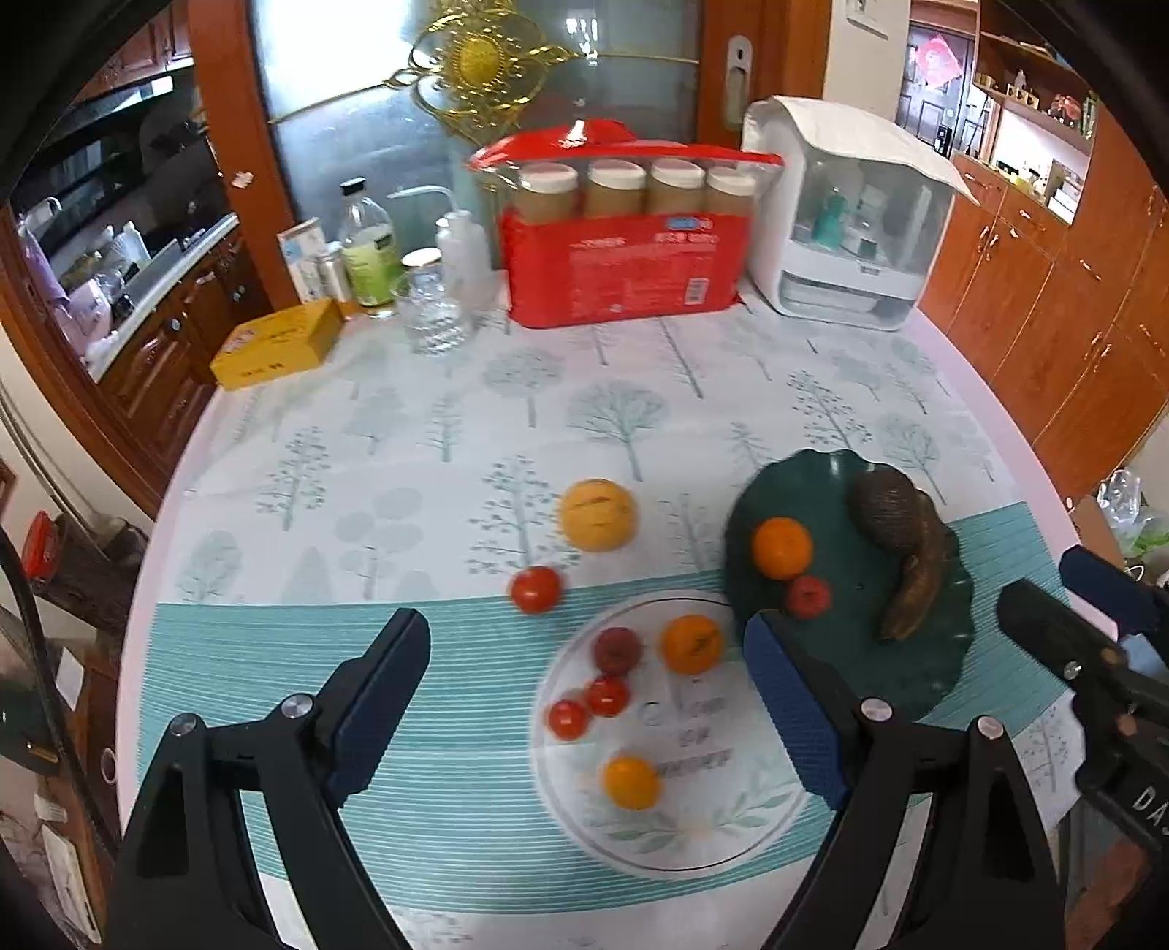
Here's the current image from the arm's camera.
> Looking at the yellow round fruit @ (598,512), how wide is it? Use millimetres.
54 millimetres
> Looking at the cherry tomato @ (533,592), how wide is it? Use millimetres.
36 millimetres
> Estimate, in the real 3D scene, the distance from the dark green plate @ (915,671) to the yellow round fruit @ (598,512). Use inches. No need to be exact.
11 inches
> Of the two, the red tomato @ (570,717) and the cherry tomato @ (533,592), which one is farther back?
the cherry tomato
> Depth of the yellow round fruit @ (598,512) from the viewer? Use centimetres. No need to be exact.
30 centimetres
